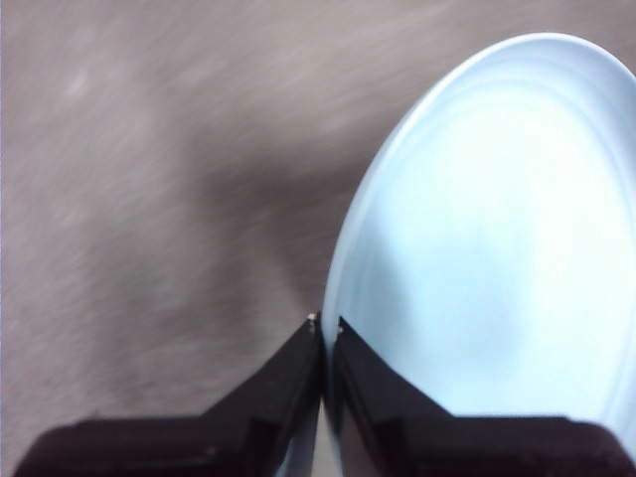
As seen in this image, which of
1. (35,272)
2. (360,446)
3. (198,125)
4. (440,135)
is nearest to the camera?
(360,446)

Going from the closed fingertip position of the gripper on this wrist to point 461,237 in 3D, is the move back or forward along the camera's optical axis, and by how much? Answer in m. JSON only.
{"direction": "forward", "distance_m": 0.035}

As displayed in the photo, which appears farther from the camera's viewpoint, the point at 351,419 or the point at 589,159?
the point at 589,159

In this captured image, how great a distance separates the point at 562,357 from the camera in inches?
7.80

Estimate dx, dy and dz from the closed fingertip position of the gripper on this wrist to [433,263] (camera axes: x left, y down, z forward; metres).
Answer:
(-0.039, -0.018, 0.030)

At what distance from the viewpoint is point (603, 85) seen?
186 millimetres

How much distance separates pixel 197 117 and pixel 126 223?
81 mm

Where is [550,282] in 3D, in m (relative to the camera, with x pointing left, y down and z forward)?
(-0.095, 0.018, 0.193)

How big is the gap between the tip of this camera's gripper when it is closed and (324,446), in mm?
127

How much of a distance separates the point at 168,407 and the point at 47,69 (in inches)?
9.18

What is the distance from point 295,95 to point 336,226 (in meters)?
0.097

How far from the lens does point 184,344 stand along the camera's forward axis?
0.808 feet

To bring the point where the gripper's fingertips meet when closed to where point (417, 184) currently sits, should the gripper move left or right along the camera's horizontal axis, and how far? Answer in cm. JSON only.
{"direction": "right", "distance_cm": 3.2}

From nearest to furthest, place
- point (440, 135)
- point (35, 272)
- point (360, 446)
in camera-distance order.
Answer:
point (360, 446) < point (440, 135) < point (35, 272)

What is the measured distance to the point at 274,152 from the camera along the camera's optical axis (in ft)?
0.934

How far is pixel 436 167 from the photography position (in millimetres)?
159

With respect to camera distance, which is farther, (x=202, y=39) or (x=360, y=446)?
(x=202, y=39)

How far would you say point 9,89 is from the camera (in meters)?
0.292

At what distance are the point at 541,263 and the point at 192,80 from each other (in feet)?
0.786

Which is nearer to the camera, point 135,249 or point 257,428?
point 257,428

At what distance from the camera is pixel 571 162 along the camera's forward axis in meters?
0.193

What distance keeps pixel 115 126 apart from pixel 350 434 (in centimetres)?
26.2

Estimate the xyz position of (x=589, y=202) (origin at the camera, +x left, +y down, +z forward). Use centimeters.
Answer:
(-11.7, -1.7, 20.1)

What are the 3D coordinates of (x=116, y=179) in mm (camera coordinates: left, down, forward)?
(127, -37, 275)

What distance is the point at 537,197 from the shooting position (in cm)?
18.5

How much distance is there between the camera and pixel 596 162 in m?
0.200

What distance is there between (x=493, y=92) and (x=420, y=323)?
0.290 ft
